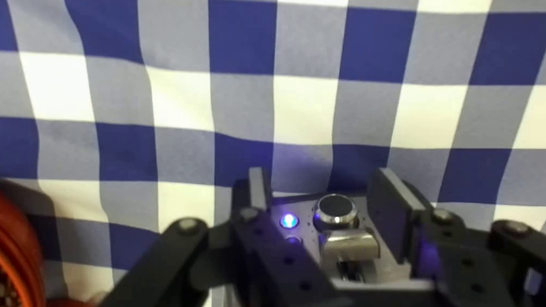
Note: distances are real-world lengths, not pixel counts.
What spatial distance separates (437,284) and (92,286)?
12.01 inches

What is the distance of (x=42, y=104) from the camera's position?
250 mm

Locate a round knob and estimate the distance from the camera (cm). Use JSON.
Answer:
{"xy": [335, 208], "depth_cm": 23.3}

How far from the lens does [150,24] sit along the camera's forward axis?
0.754 feet

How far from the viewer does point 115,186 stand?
28.0 cm

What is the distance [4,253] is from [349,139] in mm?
228

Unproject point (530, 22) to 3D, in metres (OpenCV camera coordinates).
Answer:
(0.148, -0.075, 0.238)

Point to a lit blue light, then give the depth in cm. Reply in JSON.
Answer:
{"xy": [289, 220], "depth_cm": 24.2}

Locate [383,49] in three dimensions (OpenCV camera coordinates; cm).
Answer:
(6.6, -6.2, 24.2)

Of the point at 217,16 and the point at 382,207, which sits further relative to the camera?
the point at 217,16

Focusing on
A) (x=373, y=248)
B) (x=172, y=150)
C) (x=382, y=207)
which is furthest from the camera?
(x=172, y=150)

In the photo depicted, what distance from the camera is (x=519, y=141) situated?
27.3 cm

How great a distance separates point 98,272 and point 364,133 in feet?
0.78

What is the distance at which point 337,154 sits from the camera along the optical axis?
272mm

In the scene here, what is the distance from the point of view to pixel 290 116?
10.21 inches

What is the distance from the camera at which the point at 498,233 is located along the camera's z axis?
124 millimetres

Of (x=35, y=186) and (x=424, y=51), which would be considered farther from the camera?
(x=35, y=186)

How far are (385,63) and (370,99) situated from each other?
0.02 meters

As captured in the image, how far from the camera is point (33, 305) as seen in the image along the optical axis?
0.25 metres
